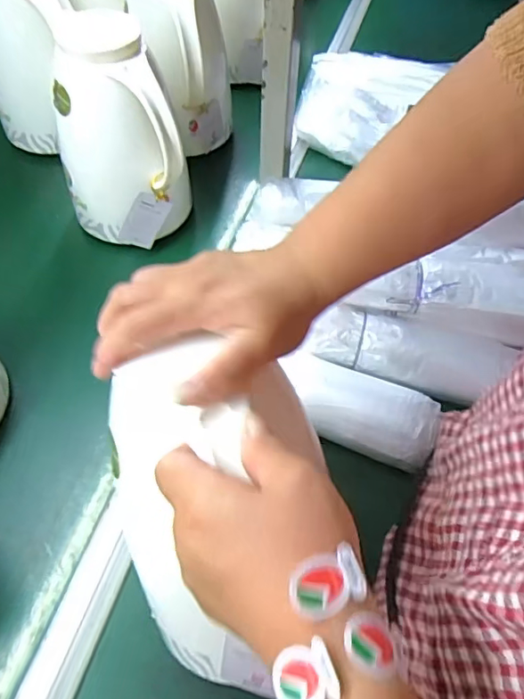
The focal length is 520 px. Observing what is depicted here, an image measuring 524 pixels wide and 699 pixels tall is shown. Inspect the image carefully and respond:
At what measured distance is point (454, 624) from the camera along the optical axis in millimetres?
263

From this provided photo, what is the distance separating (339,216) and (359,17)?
117.1 centimetres

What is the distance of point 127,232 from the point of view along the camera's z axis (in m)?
0.67

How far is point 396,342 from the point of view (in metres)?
0.57

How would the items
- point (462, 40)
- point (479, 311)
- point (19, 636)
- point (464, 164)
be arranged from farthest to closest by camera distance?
point (462, 40) → point (479, 311) → point (19, 636) → point (464, 164)

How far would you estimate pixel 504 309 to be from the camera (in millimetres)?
562

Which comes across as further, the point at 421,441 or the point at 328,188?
the point at 328,188

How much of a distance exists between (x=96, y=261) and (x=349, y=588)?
2.041ft

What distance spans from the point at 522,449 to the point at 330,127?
674 mm

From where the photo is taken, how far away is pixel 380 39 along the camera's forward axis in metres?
1.26

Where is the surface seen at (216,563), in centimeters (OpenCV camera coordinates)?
(-1.9, 8.8, 22.0)

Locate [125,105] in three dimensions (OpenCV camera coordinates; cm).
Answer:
(-15.0, -26.8, 55.8)

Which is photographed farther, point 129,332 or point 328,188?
point 328,188

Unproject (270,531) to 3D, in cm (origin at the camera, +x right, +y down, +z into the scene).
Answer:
(0.3, 7.3, 21.4)

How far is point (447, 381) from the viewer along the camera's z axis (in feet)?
1.90

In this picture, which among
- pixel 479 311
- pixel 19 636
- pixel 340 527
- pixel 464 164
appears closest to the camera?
pixel 340 527

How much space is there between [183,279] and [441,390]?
14.95 inches

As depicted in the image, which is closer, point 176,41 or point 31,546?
point 31,546

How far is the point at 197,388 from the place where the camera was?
0.27 m

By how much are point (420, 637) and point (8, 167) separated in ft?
2.81

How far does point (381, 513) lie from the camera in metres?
0.51

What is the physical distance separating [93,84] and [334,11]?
3.302 feet

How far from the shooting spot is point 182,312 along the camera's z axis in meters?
0.29
